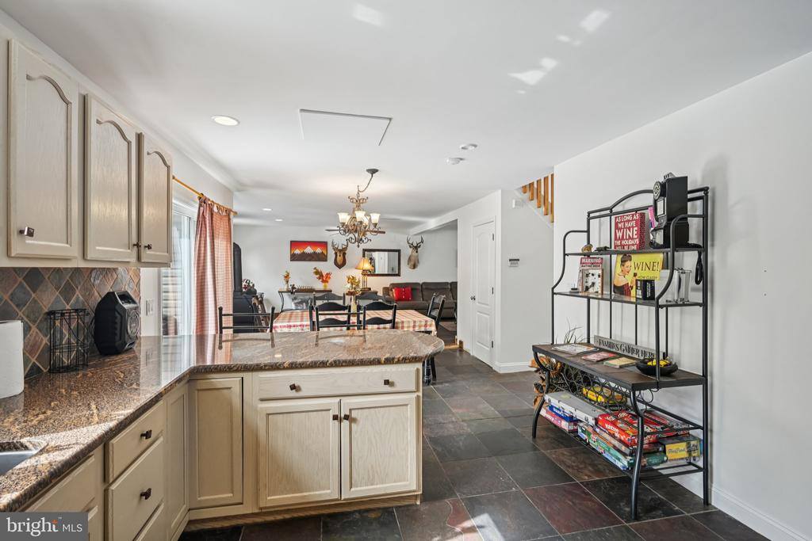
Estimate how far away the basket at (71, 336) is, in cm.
171.3
